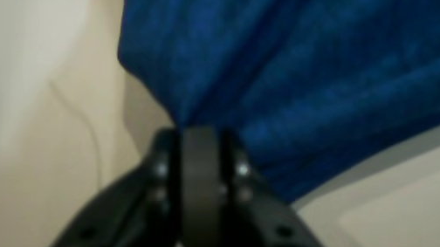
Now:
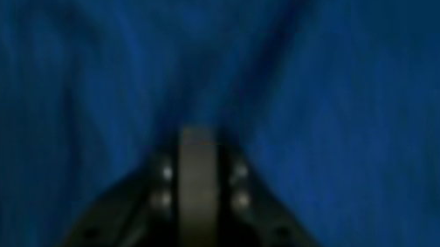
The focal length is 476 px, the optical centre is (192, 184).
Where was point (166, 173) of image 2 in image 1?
on the gripper
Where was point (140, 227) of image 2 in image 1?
on the gripper
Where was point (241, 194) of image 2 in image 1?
on the gripper
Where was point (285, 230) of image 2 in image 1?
on the gripper
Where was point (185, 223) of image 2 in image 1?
on the gripper
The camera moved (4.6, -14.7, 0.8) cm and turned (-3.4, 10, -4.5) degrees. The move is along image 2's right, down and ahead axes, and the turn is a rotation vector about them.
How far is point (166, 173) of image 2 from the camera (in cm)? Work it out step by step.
Same point in image 1: it moves with the camera, so can't triangulate
Depth ≈ 10.3 cm
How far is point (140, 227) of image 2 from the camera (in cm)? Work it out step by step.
Same point in image 1: it moves with the camera, so can't triangulate
Depth ≈ 9.0 cm
